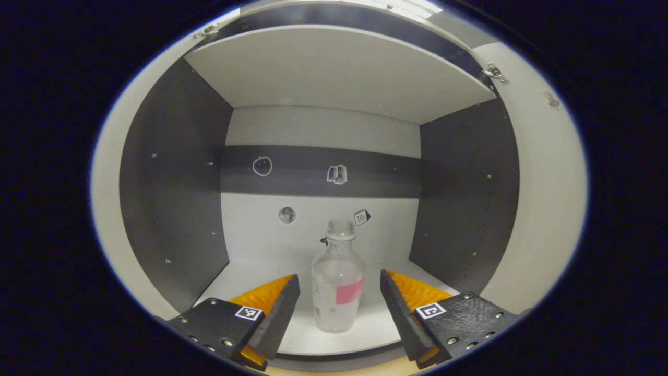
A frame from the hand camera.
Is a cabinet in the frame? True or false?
true
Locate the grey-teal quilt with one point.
not visible
